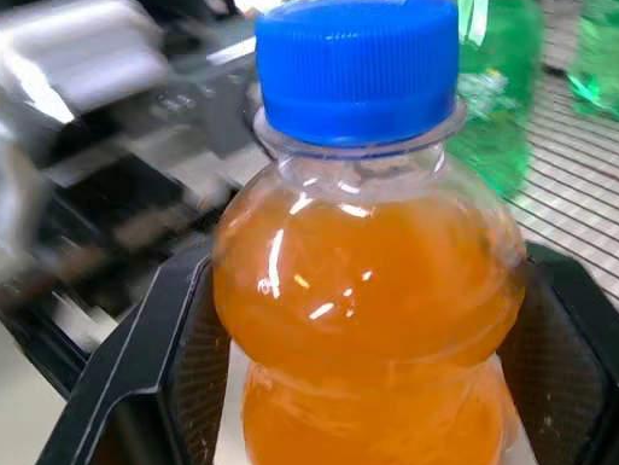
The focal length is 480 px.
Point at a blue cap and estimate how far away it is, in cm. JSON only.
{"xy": [356, 60], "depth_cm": 5.7}
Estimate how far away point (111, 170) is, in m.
0.147
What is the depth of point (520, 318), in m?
0.081
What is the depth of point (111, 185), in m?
0.148
